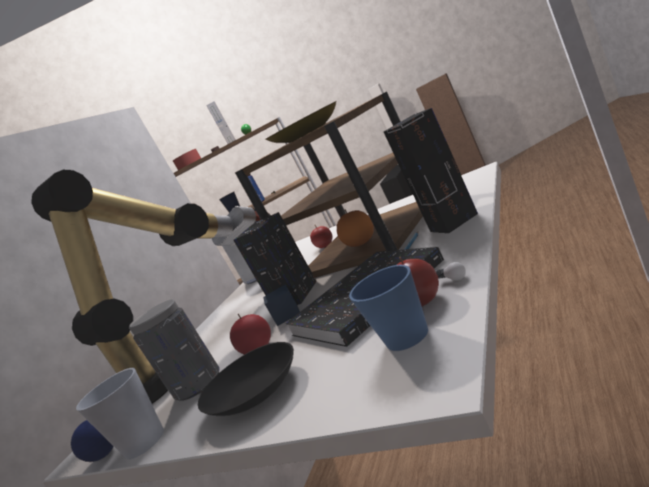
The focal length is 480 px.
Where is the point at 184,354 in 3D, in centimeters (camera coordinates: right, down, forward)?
(-22.3, 17.6, 75.7)

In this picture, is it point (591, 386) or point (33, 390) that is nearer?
point (33, 390)

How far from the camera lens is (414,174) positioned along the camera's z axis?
88.2 cm

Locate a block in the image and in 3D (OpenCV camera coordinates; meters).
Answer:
(281, 305), at (-0.080, 0.114, 0.877)

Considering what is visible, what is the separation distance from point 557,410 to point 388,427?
44.23 inches

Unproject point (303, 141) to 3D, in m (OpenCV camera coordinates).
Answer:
(-0.041, -0.193, 0.903)

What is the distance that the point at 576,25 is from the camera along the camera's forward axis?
1.421 metres

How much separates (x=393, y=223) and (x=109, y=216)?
0.586m

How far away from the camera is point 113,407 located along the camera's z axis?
64.8cm

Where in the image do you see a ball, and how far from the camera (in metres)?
(89, 443), 0.696 metres

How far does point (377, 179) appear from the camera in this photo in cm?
95.1

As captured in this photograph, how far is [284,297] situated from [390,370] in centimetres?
35.2

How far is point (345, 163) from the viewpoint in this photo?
2.856ft

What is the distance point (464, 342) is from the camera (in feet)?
1.775

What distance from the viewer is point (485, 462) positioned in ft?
4.350

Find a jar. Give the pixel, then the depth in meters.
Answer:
(174, 350), 0.750 meters

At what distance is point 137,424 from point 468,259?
54.4cm

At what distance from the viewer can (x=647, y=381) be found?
131.0 centimetres

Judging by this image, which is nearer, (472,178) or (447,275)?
(447,275)

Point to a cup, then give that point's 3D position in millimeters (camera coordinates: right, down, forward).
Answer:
(122, 413), at (-278, 234, 656)

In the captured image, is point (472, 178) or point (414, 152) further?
point (472, 178)
